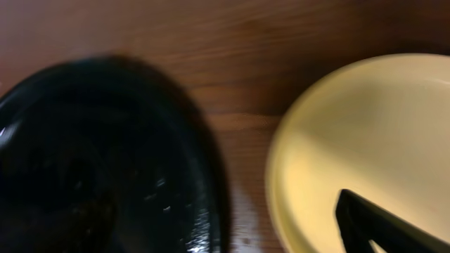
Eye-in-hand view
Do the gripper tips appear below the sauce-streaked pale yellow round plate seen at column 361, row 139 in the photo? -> Yes.
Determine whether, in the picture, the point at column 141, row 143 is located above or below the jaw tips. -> Above.
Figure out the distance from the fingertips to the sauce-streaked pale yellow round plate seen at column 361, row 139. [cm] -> About 14.6 cm.
